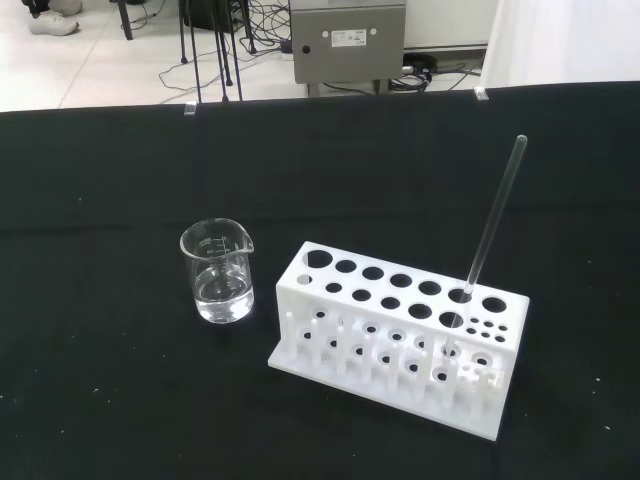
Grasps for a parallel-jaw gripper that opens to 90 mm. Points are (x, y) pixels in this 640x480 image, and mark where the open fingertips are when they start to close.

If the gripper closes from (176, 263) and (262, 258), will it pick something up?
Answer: Yes

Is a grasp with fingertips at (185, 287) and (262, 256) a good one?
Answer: Yes

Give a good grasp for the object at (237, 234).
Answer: [[175, 264], [261, 249]]

